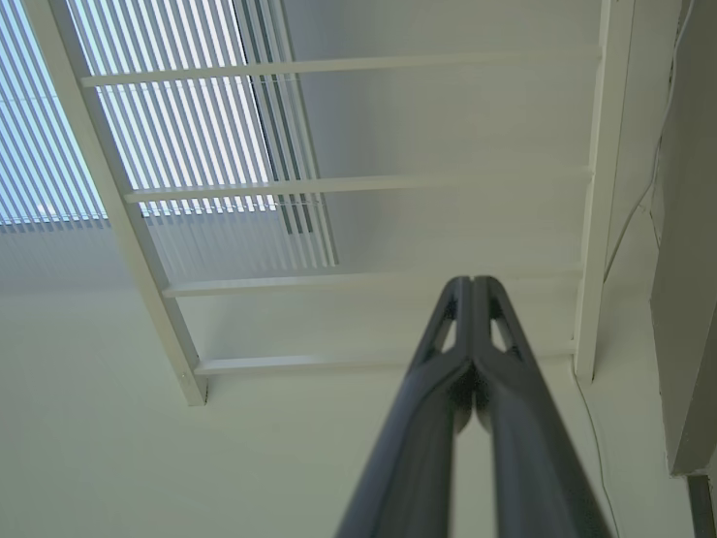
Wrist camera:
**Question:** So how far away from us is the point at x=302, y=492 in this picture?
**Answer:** 100.3cm

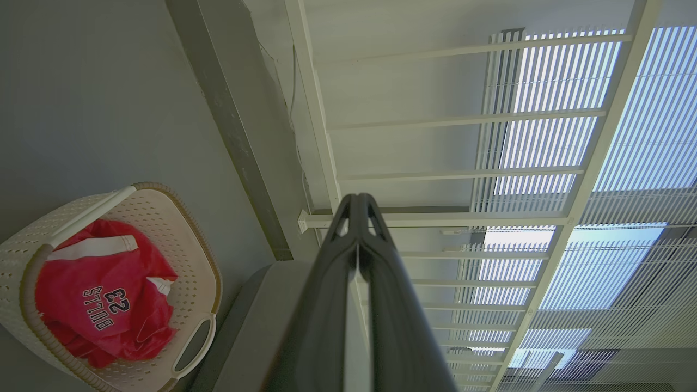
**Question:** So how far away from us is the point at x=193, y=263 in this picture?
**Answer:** 48.7cm

